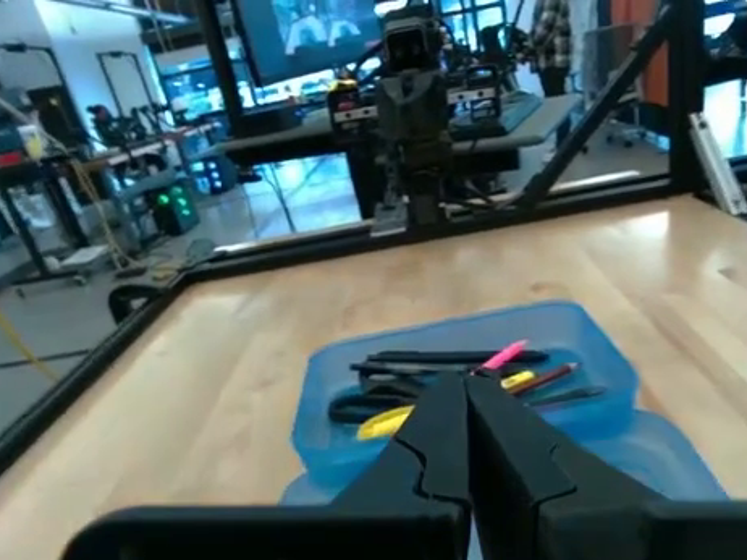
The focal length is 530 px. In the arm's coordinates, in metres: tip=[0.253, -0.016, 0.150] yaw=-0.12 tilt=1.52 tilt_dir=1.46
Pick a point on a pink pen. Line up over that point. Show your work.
Pink pen: at (511, 350)
Going straight down, the gripper lands: below the image
Error right in the image ~ 0.044 m
Error up in the image ~ 0.261 m
Image right, in the arm's axes = (cos(yaw), sin(yaw)) = (cos(-0.12), sin(-0.12)) = (0.993, -0.120)
Image up, in the arm's axes = (-sin(yaw), cos(yaw)) = (0.120, 0.993)
Move = error right * image right + error up * image up = 0.044 * (0.993, -0.120) + 0.261 * (0.120, 0.993) = (0.075, 0.254) m
New position = tip + move = (0.253, -0.016) + (0.075, 0.254) = (0.328, 0.238) m
Distance to move = sqrt(0.075**2 + 0.254**2) = 0.265 m
Lined up already (within 0.02 m)? 0.265 >= 0.02, so no
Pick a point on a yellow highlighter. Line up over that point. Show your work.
Yellow highlighter: at (382, 423)
Going straight down, the gripper lands: below the image
Error right in the image ~ -0.055 m
Error up in the image ~ 0.197 m
Image right, in the arm's axes = (cos(yaw), sin(yaw)) = (cos(-0.12), sin(-0.12)) = (0.993, -0.120)
Image up, in the arm's axes = (-sin(yaw), cos(yaw)) = (0.120, 0.993)
Move = error right * image right + error up * image up = -0.055 * (0.993, -0.120) + 0.197 * (0.120, 0.993) = (-0.031, 0.202) m
New position = tip + move = (0.253, -0.016) + (-0.031, 0.202) = (0.222, 0.186) m
Distance to move = sqrt((-0.031)**2 + 0.202**2) = 0.204 m
Lined up already (within 0.02 m)? 0.204 >= 0.02, so no
